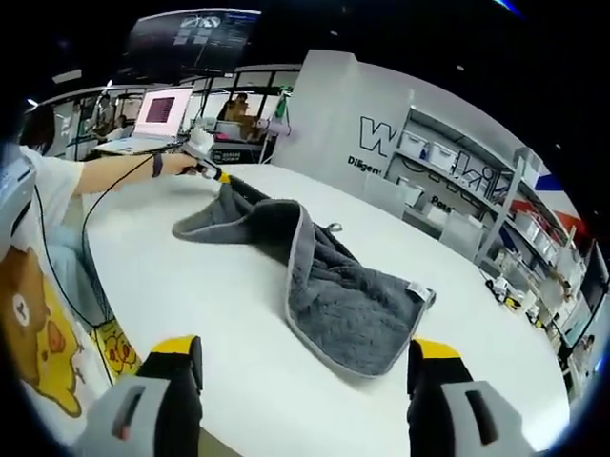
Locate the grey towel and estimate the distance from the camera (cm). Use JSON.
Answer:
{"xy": [329, 290], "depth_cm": 33.2}

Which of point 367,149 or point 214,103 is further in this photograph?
point 214,103

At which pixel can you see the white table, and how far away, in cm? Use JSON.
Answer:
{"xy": [238, 371], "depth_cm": 18.5}

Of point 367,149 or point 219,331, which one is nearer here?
point 219,331

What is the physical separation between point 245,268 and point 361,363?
0.24 m

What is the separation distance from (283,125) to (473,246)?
2619 mm

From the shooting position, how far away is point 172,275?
26.8cm

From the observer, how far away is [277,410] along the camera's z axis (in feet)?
0.52

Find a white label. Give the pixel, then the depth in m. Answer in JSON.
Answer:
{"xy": [416, 288], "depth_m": 0.365}

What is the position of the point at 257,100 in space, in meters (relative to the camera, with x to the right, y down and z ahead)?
(-1.009, -3.014, 3.297)

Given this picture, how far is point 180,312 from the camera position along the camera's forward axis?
221 millimetres

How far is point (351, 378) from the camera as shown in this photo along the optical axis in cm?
21.6

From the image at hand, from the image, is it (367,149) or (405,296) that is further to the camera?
(367,149)

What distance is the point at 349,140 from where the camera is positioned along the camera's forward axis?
251.4 centimetres

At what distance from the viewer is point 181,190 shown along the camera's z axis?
1.771 ft

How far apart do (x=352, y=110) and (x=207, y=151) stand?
2.65 meters

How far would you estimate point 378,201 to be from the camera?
5.020 feet

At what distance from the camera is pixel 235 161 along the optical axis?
243.2 cm

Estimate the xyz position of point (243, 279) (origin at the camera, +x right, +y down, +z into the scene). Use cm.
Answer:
(-10.4, 5.7, 32.0)

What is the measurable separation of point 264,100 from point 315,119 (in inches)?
66.43
